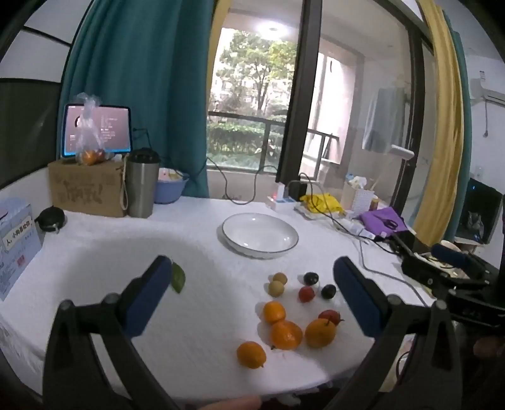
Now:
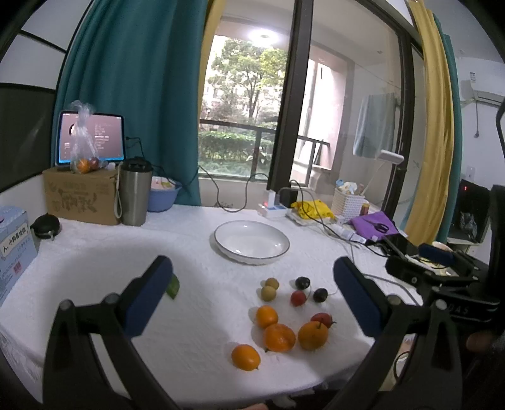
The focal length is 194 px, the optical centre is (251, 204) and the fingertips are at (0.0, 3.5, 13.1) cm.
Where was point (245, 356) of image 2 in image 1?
[250, 353]
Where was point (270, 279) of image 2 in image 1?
[278, 273]
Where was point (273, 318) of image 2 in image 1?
[281, 314]
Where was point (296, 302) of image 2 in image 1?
[304, 298]
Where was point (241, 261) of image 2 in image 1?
[249, 254]
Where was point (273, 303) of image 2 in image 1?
[281, 299]
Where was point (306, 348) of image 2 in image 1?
[313, 346]
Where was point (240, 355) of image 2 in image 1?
[245, 353]
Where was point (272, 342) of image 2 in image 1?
[278, 340]
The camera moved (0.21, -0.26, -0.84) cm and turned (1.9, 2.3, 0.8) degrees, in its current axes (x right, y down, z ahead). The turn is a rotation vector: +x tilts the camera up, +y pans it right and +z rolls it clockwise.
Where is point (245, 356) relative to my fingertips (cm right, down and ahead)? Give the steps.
Match in image 1: (250, 353)
Lens distortion: too large to triangulate
Estimated depth ≈ 16.9 cm
Right of the camera ≈ -0.7 cm
Down from the camera ≈ 17.2 cm
Offset = (right, down, depth) − fingertips = (-0.7, 17.2, 16.9) − (0.0, 3.5, 13.1) = (-0.7, 13.7, 3.8) cm
Between the fingers? no
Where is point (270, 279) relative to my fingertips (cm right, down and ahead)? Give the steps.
Match in image 1: (278, 273)
Lens distortion: small
With the camera's turn undone = (278, 273) rotated by (-1.9, -2.3, -0.8) degrees = (271, 280)
Shift in x = 271 − 270 = 1 px, too small to triangulate
Estimated depth ≈ 33.2 cm
Right of the camera ≈ 3.5 cm
Down from the camera ≈ 13.6 cm
Offset = (right, down, depth) − fingertips = (3.5, 13.6, 33.2) − (0.0, 3.5, 13.1) = (3.5, 10.1, 20.1) cm
Between the fingers? no
